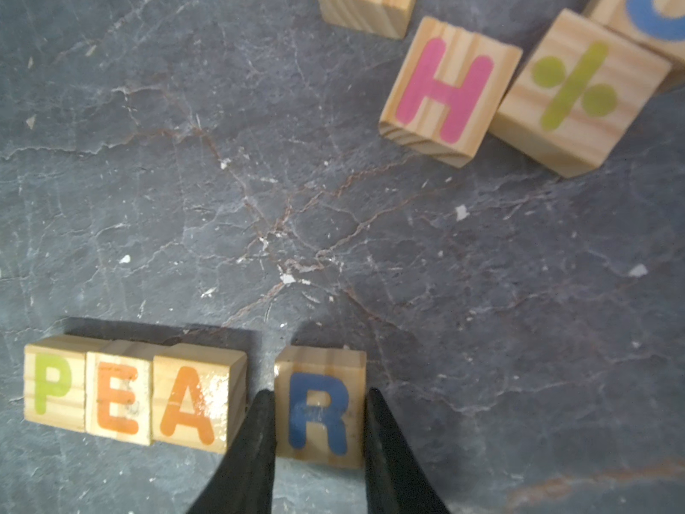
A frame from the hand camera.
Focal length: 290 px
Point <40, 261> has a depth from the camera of 12.1 cm.
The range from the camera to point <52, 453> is 12.5 cm.
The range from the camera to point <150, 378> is 10.1 cm.
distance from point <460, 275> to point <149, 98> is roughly 13.7 cm
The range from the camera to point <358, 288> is 10.5 cm.
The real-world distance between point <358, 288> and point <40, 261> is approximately 14.4 cm.
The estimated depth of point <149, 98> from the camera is 11.1 cm.
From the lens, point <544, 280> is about 9.8 cm away.
